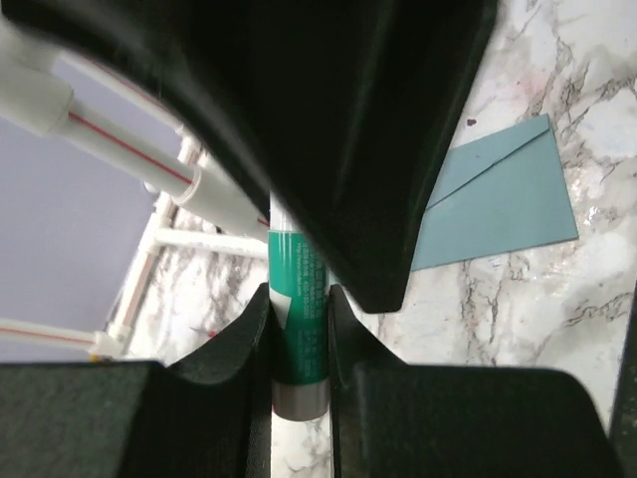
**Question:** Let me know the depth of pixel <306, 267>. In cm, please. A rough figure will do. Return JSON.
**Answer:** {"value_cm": 12}

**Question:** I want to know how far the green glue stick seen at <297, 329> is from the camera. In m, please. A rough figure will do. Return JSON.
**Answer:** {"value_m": 0.12}

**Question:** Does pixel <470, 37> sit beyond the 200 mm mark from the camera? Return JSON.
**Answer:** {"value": false}

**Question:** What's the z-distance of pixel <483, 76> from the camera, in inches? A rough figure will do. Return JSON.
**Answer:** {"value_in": 15}

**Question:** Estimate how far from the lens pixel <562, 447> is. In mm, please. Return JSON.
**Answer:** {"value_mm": 30}

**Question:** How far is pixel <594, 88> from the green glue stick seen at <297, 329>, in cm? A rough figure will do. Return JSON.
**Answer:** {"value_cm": 32}

